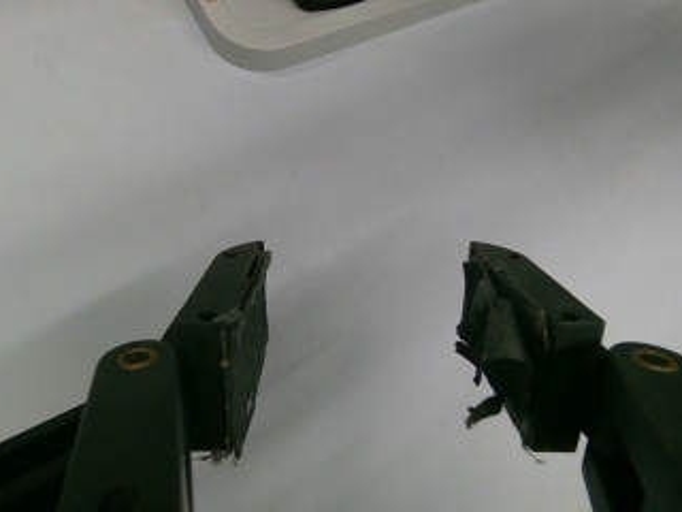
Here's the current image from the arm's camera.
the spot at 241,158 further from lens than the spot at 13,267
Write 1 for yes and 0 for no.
1
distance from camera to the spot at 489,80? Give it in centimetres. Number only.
21.0
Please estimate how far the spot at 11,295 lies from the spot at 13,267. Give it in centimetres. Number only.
0.9
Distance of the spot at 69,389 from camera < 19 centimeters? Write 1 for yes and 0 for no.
1
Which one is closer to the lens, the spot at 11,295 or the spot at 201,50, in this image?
spot at 11,295
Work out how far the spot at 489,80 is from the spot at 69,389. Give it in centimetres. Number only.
20.4
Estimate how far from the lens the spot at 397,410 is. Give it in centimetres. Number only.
15.7
